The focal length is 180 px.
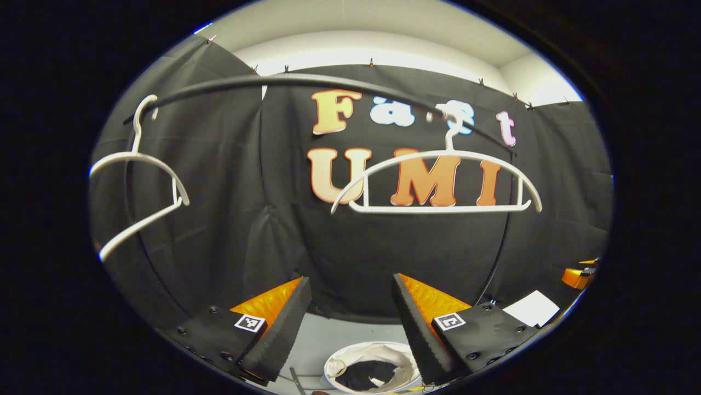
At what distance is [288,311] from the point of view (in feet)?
0.285

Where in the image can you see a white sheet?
(531,308)

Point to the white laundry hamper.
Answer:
(372, 370)

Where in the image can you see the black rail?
[306,81]

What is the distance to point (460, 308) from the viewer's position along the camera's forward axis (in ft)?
0.240
